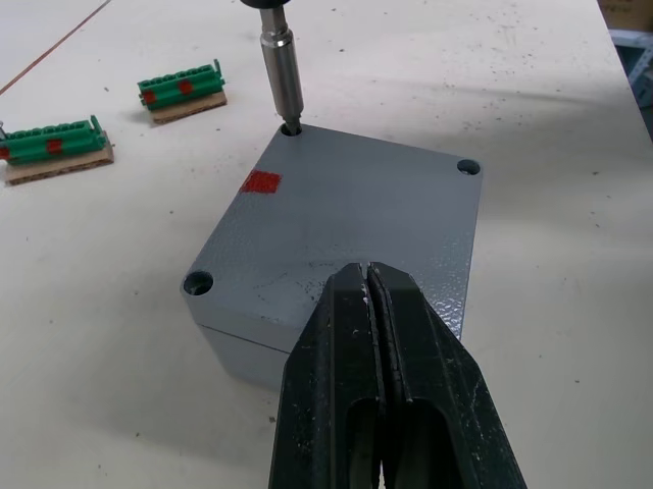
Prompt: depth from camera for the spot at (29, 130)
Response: roughly 19.7 centimetres

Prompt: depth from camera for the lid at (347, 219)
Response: roughly 11.5 centimetres

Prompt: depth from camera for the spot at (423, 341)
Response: roughly 6.7 centimetres

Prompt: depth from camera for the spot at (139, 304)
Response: roughly 16.0 centimetres

